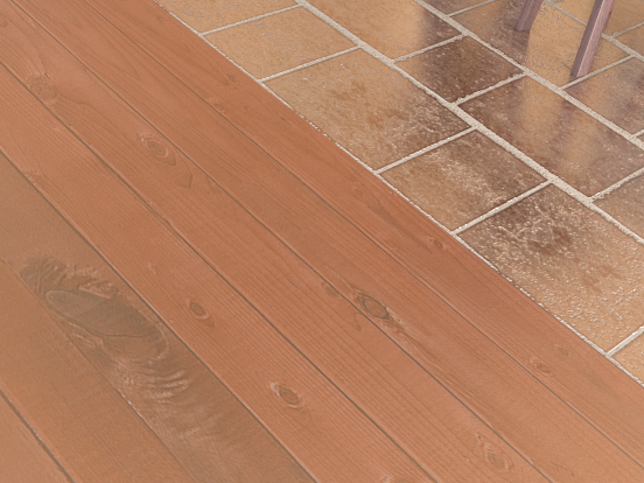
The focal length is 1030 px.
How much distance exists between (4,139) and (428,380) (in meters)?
1.30

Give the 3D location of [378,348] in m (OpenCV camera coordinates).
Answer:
(0.13, 0.24, 2.36)

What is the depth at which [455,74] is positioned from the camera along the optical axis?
10.7 ft

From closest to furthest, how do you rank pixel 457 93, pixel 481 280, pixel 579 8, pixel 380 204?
pixel 481 280 → pixel 380 204 → pixel 457 93 → pixel 579 8

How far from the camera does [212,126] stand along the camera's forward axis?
2.91 meters

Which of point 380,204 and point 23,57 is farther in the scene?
point 23,57

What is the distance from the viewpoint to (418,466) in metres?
2.12

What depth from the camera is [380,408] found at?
87.6 inches

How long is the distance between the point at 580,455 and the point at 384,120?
1228 mm

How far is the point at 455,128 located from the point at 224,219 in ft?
2.67

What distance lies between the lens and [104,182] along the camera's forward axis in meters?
2.68

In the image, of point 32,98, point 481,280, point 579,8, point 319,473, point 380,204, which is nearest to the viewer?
point 319,473

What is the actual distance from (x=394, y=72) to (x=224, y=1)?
2.11 ft

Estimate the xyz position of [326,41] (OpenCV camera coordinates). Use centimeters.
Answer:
(1, -65, 332)

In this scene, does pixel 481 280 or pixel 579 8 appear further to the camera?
pixel 579 8

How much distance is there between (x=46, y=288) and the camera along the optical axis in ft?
7.82

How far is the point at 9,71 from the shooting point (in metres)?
3.00

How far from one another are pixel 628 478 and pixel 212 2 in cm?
207

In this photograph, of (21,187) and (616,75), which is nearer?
(21,187)

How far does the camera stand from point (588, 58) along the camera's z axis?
332 centimetres

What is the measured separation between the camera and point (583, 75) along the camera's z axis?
132 inches

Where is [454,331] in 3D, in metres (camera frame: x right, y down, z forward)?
(0.31, 0.21, 2.42)

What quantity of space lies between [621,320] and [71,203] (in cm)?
139
